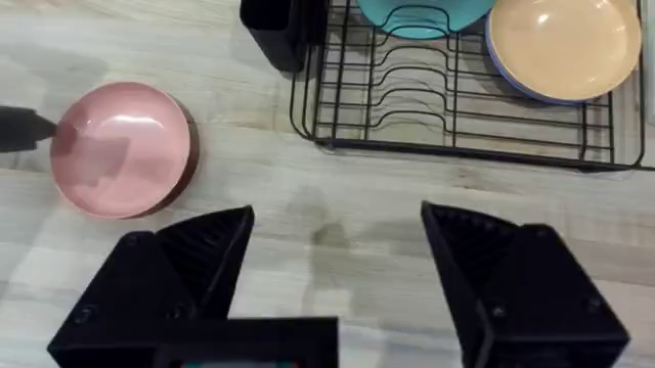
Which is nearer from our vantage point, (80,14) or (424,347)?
(424,347)

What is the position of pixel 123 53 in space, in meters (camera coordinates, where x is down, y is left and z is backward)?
(-0.172, 0.286, -0.513)

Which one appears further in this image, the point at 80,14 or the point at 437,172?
the point at 80,14

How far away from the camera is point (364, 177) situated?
0.47m

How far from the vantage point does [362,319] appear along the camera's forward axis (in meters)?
0.44

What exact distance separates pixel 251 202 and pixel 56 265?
25.3 centimetres

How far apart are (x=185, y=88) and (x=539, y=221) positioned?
48.5cm

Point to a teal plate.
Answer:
(419, 15)

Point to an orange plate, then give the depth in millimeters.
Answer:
(565,45), 465 millimeters

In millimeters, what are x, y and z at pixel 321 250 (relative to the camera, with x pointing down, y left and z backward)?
(89, 12, -460)

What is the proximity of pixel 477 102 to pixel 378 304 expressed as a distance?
28.6 cm

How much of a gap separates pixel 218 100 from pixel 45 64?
0.818ft

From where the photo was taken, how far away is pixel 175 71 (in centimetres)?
50.7

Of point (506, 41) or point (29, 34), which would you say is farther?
point (29, 34)

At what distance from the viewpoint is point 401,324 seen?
1.449 feet

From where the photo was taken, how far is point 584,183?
464 millimetres

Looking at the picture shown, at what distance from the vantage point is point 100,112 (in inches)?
19.48

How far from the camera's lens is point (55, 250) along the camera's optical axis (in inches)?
18.45

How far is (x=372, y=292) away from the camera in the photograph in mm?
449
